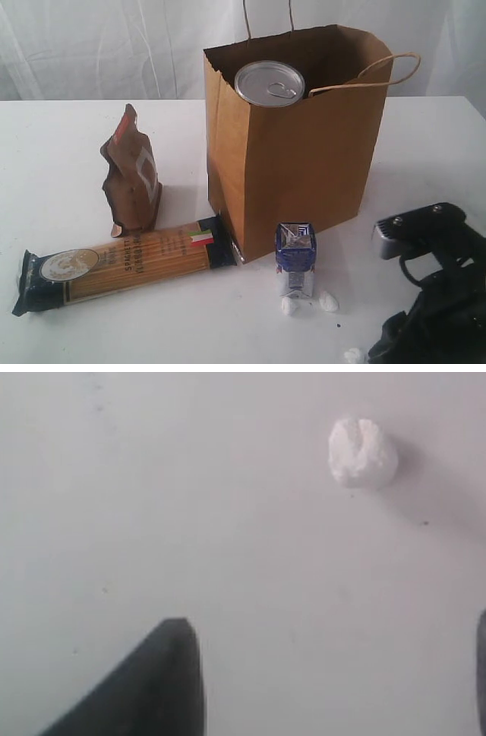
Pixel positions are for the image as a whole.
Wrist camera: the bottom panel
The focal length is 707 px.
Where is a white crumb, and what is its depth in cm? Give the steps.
Position in the image: (361, 451)
Edges: (361, 487), (365, 418)
Size in pixels = sqrt((365 - 361)**2 + (487 - 418)**2) = 69 px
Physical size ~ 2.0 cm
Distance = focal length * physical size / size in pixels = 707 * 2.0 / 69 = 20.5 cm
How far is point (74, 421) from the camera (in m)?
0.23
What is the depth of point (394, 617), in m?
0.21
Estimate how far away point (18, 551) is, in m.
0.23
